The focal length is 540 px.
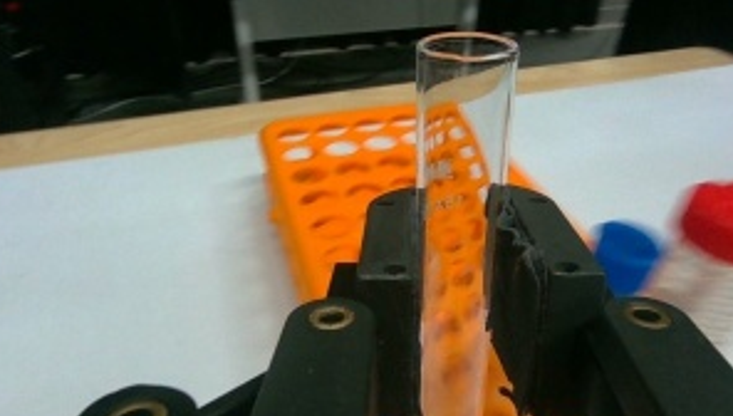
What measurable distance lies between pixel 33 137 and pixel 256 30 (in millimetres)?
1335

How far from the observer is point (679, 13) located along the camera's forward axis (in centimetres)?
130.1

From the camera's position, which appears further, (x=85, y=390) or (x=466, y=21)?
(x=466, y=21)

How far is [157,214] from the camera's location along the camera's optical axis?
1.085 ft

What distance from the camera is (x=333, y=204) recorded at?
0.845 ft

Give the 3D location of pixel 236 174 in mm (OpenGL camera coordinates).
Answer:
(-86, 22, -366)

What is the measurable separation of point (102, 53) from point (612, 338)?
1920 mm

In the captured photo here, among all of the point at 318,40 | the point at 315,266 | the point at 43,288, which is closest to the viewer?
the point at 315,266

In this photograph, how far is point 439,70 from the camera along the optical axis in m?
0.07

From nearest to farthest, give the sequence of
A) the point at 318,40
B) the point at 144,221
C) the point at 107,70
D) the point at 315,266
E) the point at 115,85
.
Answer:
1. the point at 315,266
2. the point at 144,221
3. the point at 107,70
4. the point at 115,85
5. the point at 318,40

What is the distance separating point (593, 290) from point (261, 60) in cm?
219.0

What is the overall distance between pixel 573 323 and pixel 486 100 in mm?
32

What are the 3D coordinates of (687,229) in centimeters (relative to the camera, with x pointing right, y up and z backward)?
(7.6, -0.5, -12.2)

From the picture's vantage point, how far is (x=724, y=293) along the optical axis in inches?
5.23

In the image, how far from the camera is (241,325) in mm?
258

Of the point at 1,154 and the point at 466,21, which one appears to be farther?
the point at 466,21

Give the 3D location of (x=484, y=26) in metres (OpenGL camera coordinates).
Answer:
(0.520, 0.800, -2.340)

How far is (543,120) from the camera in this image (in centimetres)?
43.3

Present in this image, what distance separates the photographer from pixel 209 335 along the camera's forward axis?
0.25 metres

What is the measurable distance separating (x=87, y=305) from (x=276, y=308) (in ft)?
0.30

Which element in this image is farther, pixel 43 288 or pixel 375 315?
pixel 43 288

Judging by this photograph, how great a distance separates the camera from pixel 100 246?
0.30m

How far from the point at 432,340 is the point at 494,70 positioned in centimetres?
4.6
